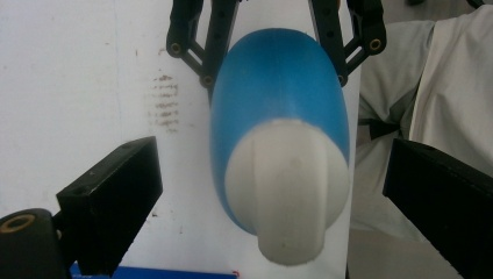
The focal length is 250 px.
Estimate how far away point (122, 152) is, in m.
0.097
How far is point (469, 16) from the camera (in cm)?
38.0
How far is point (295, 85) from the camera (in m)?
0.067
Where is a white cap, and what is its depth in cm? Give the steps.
Location: (288, 173)
Opposite edges: (258, 239), (314, 127)
Size in pixels = sqrt((314 - 258)**2 + (239 - 127)**2) = 125 px
Actual size ~ 2.7 cm
Distance from the camera = focal length * actual size / size in pixels = 250 * 2.7 / 125 = 5.4 cm
